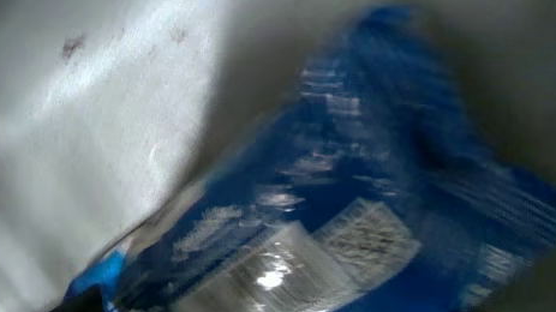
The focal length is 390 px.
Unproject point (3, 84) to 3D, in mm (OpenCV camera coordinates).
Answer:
(-66, -17, 90)

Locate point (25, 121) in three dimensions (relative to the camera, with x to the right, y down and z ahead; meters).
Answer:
(-0.065, -0.009, 0.098)

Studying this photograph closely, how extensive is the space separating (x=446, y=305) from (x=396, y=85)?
38 millimetres

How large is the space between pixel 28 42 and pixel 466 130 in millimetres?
88

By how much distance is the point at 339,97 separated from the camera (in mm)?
61

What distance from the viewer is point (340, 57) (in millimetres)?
63

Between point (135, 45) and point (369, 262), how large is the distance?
0.064 metres

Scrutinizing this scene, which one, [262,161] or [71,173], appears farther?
[71,173]

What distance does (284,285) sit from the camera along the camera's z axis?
0.067 meters

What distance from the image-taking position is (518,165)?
2.96 inches

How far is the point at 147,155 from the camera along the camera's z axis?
3.72 inches

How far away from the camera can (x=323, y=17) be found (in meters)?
0.074

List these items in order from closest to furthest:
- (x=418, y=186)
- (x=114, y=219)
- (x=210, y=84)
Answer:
(x=418, y=186) → (x=210, y=84) → (x=114, y=219)

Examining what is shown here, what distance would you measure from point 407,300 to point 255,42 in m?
0.055

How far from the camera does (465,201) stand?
6.5 cm

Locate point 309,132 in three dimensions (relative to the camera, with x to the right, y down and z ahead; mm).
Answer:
(5, -4, 63)

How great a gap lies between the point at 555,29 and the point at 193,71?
0.217 ft

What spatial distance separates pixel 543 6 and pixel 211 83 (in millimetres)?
61

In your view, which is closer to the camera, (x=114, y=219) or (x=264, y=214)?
(x=264, y=214)

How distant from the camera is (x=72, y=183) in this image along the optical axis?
4.07 inches

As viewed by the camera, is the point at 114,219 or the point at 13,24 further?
the point at 114,219

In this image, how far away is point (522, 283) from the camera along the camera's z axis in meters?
0.083

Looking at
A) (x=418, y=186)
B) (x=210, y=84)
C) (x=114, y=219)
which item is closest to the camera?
(x=418, y=186)
